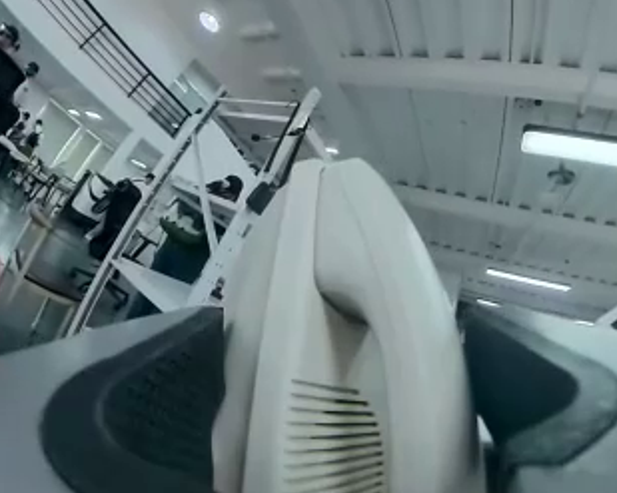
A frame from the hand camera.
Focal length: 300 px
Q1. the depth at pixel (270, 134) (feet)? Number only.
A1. 4

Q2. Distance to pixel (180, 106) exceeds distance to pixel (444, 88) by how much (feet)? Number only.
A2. 16

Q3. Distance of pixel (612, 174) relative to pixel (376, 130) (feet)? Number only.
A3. 7

